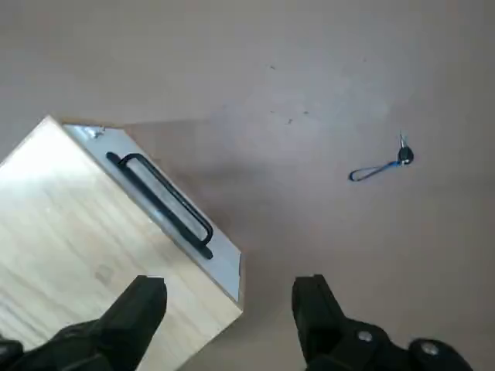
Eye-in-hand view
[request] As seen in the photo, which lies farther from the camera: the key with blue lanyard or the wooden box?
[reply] The key with blue lanyard
